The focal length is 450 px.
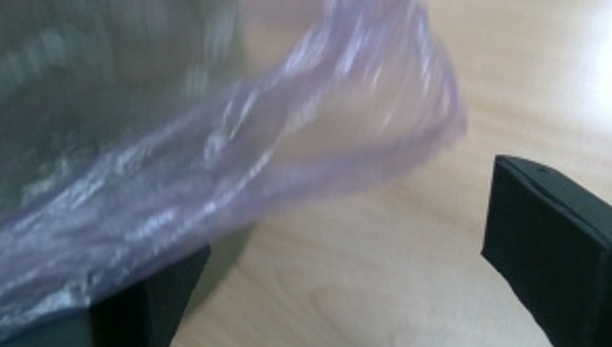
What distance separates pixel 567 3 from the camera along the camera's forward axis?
252 millimetres

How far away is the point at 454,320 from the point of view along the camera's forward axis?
0.520 feet

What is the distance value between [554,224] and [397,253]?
10.3cm

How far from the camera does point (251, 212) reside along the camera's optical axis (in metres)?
0.20

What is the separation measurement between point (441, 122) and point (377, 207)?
57 millimetres

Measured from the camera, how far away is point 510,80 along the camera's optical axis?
8.83 inches

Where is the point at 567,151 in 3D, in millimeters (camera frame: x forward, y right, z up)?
(194, 113, 10)

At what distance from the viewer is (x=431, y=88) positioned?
22.9 cm

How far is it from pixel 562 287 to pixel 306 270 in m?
0.11

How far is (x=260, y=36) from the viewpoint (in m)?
0.27

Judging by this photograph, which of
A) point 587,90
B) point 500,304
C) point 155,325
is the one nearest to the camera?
point 155,325

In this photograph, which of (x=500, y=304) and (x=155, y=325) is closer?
(x=155, y=325)

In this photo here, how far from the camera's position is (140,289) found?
6.8 centimetres

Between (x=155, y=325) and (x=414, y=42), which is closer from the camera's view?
(x=155, y=325)

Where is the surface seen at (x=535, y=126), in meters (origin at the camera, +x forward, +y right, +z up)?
(0.205, 0.105, 0.022)

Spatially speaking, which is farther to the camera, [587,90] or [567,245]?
[587,90]

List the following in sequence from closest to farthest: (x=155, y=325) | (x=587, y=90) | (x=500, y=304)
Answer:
(x=155, y=325)
(x=500, y=304)
(x=587, y=90)

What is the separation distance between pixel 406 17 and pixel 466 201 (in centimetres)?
13.0

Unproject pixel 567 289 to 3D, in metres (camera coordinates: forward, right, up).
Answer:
(0.076, 0.044, -0.019)

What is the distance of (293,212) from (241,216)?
0.02 meters

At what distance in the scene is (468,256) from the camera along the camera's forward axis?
0.17 metres

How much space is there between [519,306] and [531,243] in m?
0.09

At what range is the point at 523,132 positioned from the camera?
0.20 m
